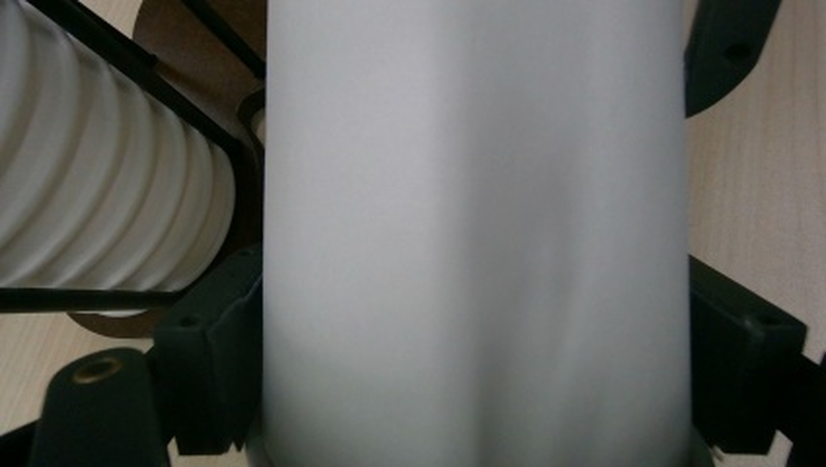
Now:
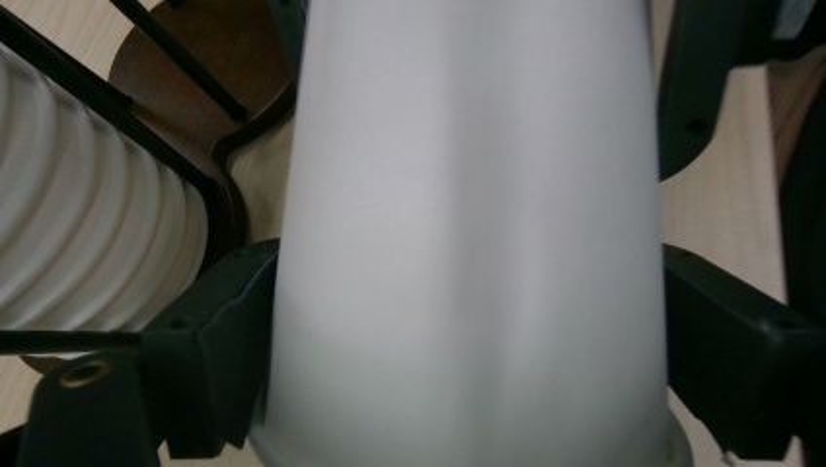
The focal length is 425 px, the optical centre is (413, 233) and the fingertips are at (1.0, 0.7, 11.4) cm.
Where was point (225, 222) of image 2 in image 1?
[251, 187]
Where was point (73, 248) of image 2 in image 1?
[104, 209]
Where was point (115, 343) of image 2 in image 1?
[150, 302]
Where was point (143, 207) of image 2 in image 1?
[170, 169]
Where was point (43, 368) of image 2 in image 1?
[87, 324]
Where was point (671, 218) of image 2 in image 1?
[722, 181]
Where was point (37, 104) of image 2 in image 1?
[61, 64]
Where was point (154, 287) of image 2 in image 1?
[184, 249]
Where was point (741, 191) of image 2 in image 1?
[806, 151]
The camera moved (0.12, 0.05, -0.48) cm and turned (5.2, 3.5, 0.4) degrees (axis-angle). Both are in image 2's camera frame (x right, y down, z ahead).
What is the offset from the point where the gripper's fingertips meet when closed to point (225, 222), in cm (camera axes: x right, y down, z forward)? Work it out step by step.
Same point in image 1: (251, 187)
Lens distortion: small
Without the rotation = (251, 187) rotated by (-5.2, -3.5, -0.4) degrees = (221, 226)
Shift in x = 221 − 225 = -4 px, too small to triangulate
Estimated depth ≈ 17.3 cm
Right of the camera = (x − centre x) × depth / focal length = (225 − 413) × 17.3 / 425 = -7.7 cm
Down from the camera = (y − centre y) × depth / focal length = (222 − 233) × 17.3 / 425 = -0.4 cm
From the fingertips = (right, down, depth) − fingertips = (-7.7, -0.4, 17.3) − (1.0, 0.7, 11.4) = (-8.7, -1.1, 5.9) cm
Between the fingers? no
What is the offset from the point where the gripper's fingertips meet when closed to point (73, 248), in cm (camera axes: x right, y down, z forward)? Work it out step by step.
Same point in image 1: (104, 209)
Lens distortion: small
Without the rotation = (104, 209) rotated by (-5.2, -3.5, -0.4) degrees = (63, 250)
Shift in x = 63 − 73 = -10 px
Pixels from centre = 63 − 413 = -350 px
Depth = (focal length × move right − pixels from centre × move ahead) / shift = (425 × 0.12 − (-350) × (-0.48)) / (-10) = (51 − 168) / (-10) = -117 / (-10) = 11.7 cm
Right of the camera = (x − centre x) × depth / focal length = (73 − 413) × 11.7 / 425 = -9.4 cm
Down from the camera = (y − centre y) × depth / focal length = (248 − 233) × 11.7 / 425 = 0.4 cm
From the fingertips = (right, down, depth) − fingertips = (-9.4, 0.4, 11.7) − (1.0, 0.7, 11.4) = (-10.4, -0.3, 0.3) cm
Between the fingers? no
